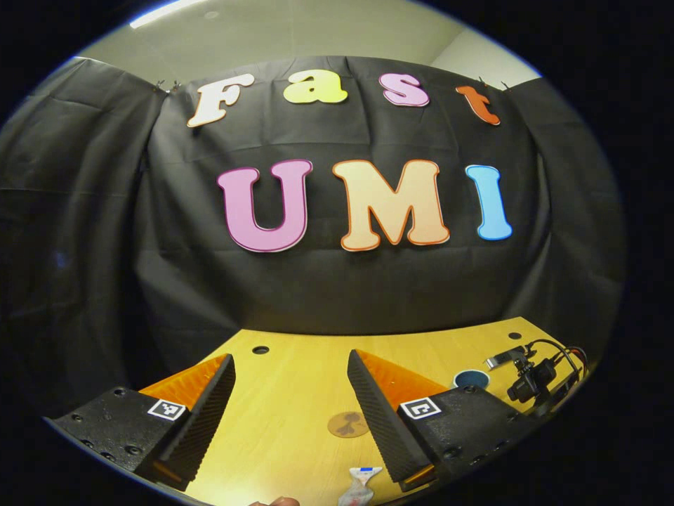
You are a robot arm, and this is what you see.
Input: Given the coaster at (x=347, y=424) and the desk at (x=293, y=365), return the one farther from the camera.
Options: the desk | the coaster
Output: the desk
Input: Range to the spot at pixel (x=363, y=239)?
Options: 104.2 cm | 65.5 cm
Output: 65.5 cm
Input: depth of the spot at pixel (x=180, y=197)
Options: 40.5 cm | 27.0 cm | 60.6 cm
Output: 60.6 cm
